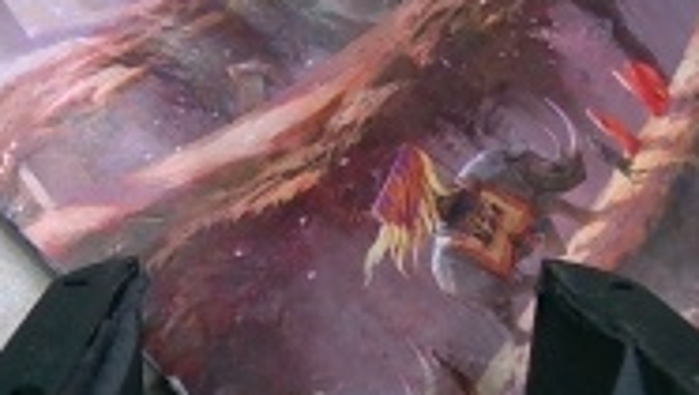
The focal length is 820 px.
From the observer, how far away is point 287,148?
0.127 metres

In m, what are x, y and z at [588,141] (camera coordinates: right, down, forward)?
(0.038, -0.009, 0.139)

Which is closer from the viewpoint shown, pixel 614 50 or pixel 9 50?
pixel 9 50

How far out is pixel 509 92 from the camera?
13.9 cm

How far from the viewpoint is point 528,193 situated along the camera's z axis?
0.132 m

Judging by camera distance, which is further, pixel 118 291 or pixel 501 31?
pixel 501 31

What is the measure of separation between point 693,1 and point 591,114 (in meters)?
0.036

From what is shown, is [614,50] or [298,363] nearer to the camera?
[298,363]

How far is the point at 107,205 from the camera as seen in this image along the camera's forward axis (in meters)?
0.118

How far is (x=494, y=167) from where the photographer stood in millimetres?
132

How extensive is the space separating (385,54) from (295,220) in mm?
34

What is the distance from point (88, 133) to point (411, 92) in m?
0.051

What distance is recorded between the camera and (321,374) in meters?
0.111

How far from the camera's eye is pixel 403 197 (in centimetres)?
12.6

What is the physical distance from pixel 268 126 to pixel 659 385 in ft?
0.237

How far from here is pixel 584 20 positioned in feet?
0.495

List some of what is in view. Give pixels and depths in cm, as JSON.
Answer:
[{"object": "magazine", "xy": [452, 62], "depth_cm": 14.0}]

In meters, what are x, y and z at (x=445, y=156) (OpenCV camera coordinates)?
(0.015, -0.006, 0.131)
